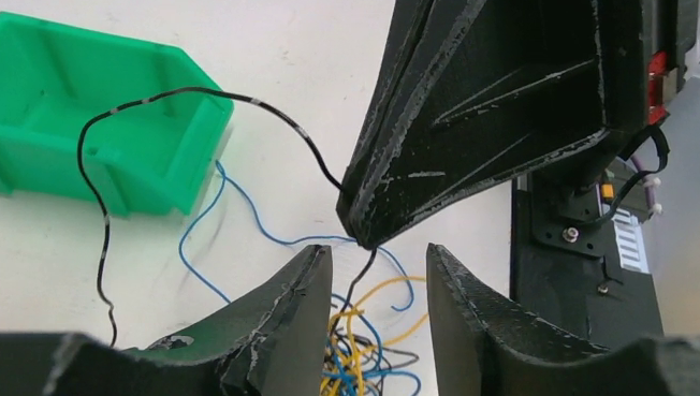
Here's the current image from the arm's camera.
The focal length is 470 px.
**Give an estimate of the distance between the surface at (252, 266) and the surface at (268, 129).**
0.145 meters

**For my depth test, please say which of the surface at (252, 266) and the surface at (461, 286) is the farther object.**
The surface at (252, 266)

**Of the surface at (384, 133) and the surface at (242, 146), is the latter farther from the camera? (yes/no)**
Yes

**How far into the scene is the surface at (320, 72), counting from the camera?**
0.506 meters

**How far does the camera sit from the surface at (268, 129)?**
0.448 meters

